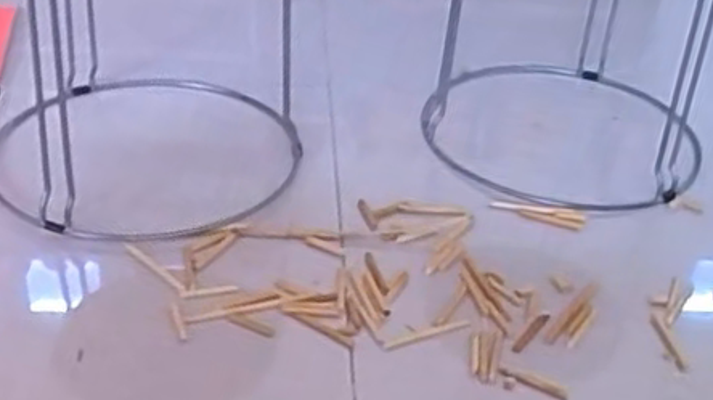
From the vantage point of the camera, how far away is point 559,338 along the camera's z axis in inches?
35.80

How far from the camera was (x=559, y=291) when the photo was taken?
0.970 metres

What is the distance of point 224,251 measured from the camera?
3.270ft

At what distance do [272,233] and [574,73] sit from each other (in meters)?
0.613

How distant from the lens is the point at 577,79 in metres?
1.414

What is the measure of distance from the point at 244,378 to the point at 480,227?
0.349 meters

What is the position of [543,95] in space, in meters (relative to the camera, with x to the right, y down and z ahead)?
(0.287, -0.160, 1.455)

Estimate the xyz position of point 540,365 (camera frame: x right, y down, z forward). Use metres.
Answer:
(0.170, 0.153, 0.878)

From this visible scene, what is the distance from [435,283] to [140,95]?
191.6 cm

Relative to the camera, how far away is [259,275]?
96.6 centimetres

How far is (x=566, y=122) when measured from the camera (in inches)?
58.90

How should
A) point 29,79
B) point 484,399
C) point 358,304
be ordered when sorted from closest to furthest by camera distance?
point 484,399
point 358,304
point 29,79

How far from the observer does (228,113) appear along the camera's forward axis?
2.659 metres

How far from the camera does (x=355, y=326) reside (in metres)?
0.911

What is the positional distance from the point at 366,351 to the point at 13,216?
421 millimetres

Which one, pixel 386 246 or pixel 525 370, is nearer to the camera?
pixel 525 370

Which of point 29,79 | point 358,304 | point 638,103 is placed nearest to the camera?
point 358,304

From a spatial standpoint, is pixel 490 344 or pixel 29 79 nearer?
pixel 490 344

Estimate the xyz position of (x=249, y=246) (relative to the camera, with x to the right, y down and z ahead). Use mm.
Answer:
(-112, 49, 1006)

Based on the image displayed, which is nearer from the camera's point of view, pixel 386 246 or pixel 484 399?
pixel 484 399

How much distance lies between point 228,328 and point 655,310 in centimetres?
42.3

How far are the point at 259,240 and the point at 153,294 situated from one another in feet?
0.433

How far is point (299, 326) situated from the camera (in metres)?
0.904
